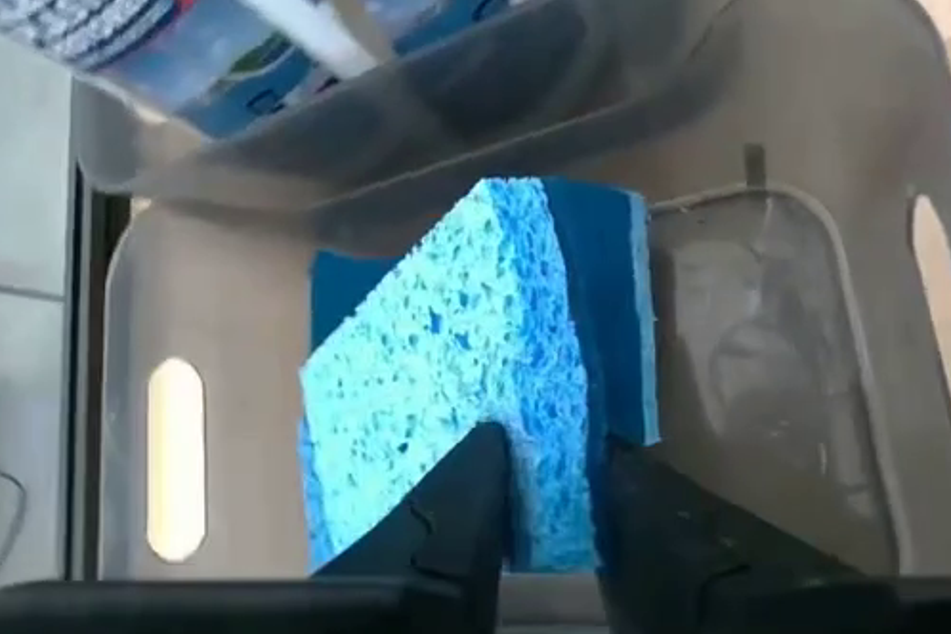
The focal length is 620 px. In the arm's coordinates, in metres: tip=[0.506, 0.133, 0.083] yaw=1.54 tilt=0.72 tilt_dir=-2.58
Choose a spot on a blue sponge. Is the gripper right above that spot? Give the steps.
Blue sponge: at (470, 396)
Going straight down, the gripper lands at: (533, 442)
Offset right in the image ≈ -0.008 m
Offset up in the image ≈ 0.008 m
Image right, in the arm's axes = (cos(yaw), sin(yaw)) = (cos(1.54), sin(1.54)) = (0.031, 1.000)
Image up, in the arm's axes = (-sin(yaw), cos(yaw)) = (-1.000, 0.031)
Move = offset right × image right + offset up × image up = -0.008 × (0.031, 1.000) + 0.008 × (-1.000, 0.031) = (-0.008, -0.008) m
Target = tip + move = (0.506, 0.133) + (-0.008, -0.008) = (0.498, 0.125) m
Length of the move = √((-0.008)² + (-0.008)²) = 0.011 m
Lined up (within 0.02 m)? 0.011 < 0.02, so yes
